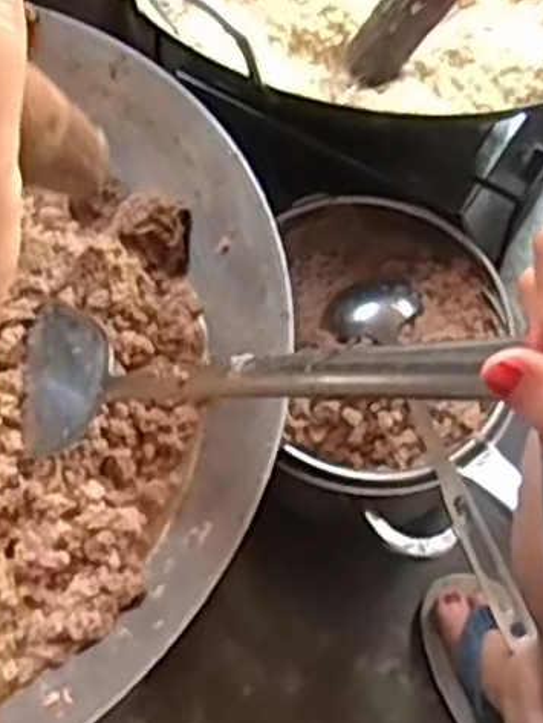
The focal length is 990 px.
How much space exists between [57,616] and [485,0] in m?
0.70

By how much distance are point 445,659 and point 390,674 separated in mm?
48

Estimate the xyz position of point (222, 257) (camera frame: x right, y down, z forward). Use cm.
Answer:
(-3.5, -7.5, 71.0)

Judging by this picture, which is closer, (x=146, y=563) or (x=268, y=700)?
(x=146, y=563)

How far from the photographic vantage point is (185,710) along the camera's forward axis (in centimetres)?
81.8

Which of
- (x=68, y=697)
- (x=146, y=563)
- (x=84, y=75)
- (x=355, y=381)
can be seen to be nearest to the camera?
(x=355, y=381)

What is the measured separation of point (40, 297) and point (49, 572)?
0.19 meters

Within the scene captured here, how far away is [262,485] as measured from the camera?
0.58 meters

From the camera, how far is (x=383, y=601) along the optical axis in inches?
34.04

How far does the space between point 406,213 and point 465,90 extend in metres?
0.12

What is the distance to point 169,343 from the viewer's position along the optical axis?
0.69 meters

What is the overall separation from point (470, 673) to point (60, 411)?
0.39 m

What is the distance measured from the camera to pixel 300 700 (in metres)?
0.83

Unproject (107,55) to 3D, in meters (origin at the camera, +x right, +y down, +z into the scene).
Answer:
(-0.124, -0.231, 0.735)

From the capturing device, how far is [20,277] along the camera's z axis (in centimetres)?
68.8

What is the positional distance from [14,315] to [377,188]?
0.43 metres

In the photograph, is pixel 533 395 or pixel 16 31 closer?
pixel 16 31

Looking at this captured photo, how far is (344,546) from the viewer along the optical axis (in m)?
0.88

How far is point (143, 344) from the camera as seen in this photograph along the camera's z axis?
2.245 feet

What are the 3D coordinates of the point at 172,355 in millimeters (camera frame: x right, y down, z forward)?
(-69, -5, 691)

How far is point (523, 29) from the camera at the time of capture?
2.968 feet

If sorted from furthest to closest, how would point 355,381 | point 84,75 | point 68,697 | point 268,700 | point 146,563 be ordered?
point 268,700 > point 84,75 > point 146,563 > point 68,697 > point 355,381

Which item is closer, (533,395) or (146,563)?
(533,395)
